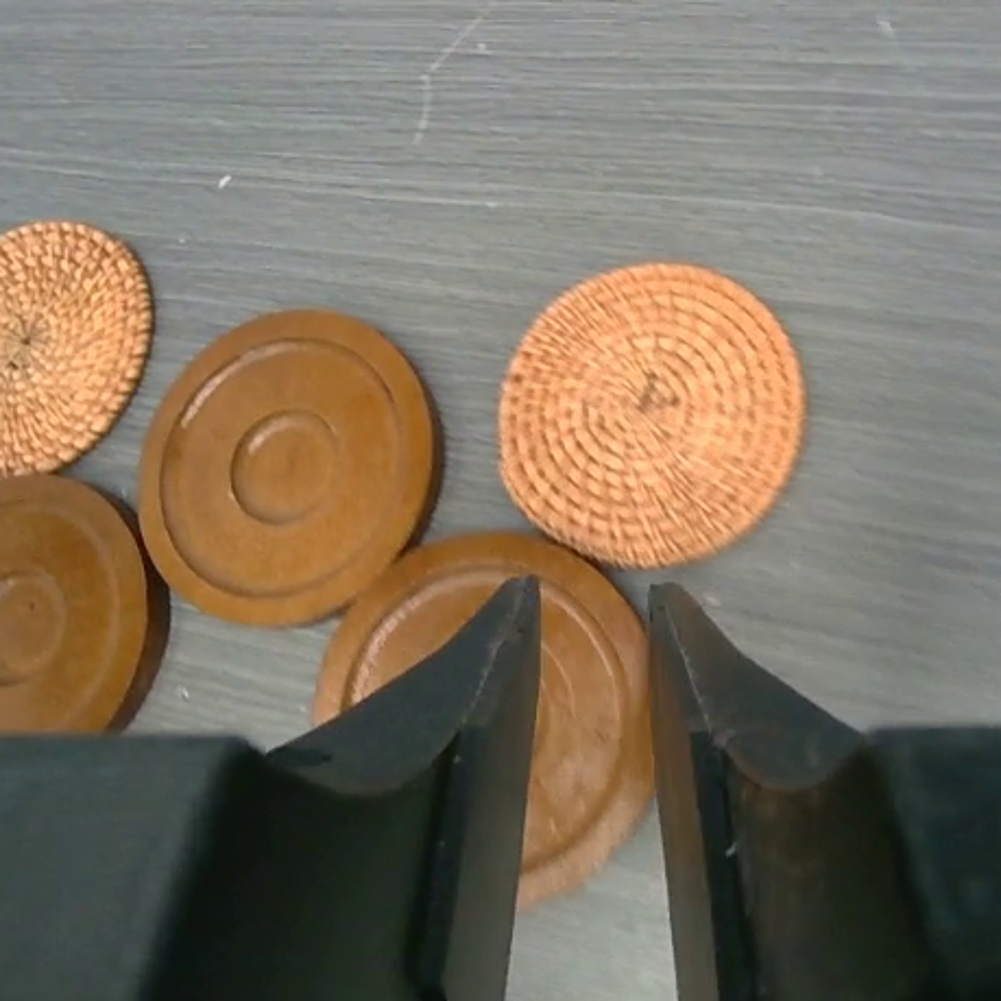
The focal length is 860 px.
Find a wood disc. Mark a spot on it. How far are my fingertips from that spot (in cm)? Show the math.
Where the fingertips would meet: at (590, 596), depth ≈ 14.9 cm
Wood disc: at (288, 463), depth ≈ 29.0 cm
Ahead = object depth − fingertip depth = 29.0 − 14.9 = 14.1 cm
Right of the fingertips ≈ -10.4 cm
Down from the fingertips ≈ -2.8 cm
Straight-line distance = √(ahead² + right² + down²) = √(14.1² + (-10.4)² + (-2.8)²) = 17.7 cm
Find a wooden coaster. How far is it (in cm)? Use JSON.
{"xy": [594, 746], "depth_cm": 24.4}
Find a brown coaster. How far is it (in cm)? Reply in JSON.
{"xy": [35, 332], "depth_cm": 32.5}
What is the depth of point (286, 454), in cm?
29.1
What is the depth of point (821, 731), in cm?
8.1
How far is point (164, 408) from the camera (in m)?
0.30
